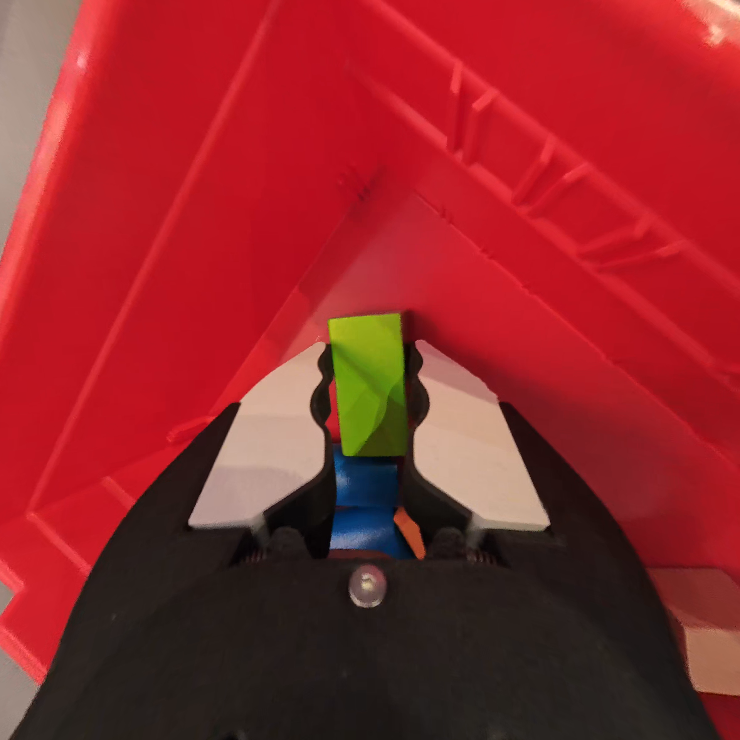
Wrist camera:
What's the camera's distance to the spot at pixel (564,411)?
140 mm
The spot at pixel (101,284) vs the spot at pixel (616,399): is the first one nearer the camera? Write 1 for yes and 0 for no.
1
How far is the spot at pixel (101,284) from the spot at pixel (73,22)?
194 mm
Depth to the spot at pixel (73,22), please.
161 mm
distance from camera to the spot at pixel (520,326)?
138 mm
